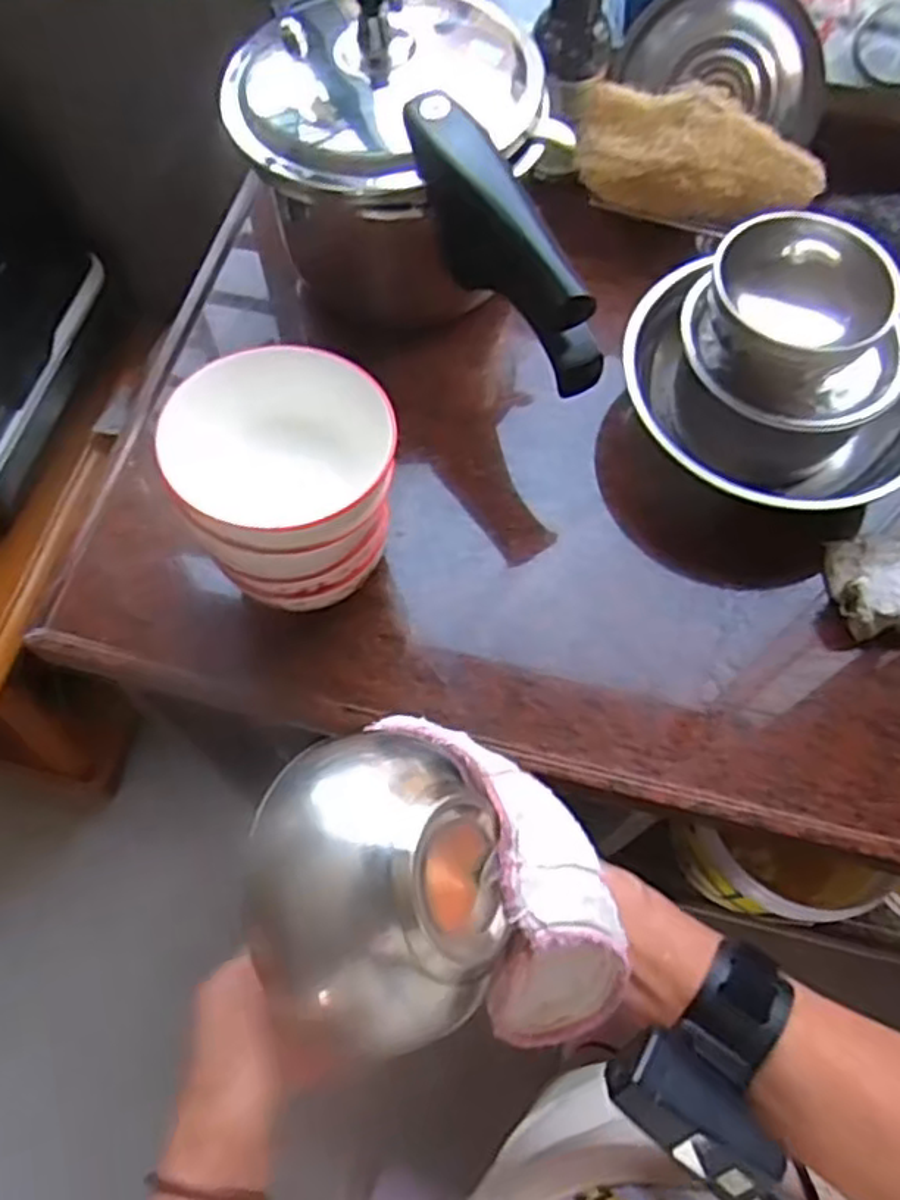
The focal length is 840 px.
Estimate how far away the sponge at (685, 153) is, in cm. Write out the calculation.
Endpoints: (574, 161), (824, 166)
Physical size ≈ 20.1 cm
Size in pixels = √((824 - 574)² + (166 - 161)²) = 250 px
Depth = focal length × physical size / size in pixels = 840 × 20.1 / 250 = 67.5 cm
